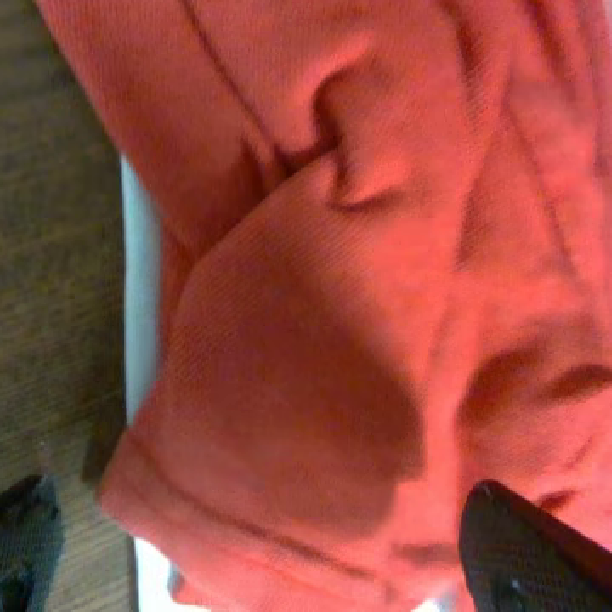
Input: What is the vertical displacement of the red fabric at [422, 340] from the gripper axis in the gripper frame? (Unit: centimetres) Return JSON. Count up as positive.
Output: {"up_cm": 2}
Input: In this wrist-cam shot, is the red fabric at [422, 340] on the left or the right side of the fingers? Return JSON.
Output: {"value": "right"}
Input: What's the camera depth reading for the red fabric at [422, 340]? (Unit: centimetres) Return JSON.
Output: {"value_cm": 10}
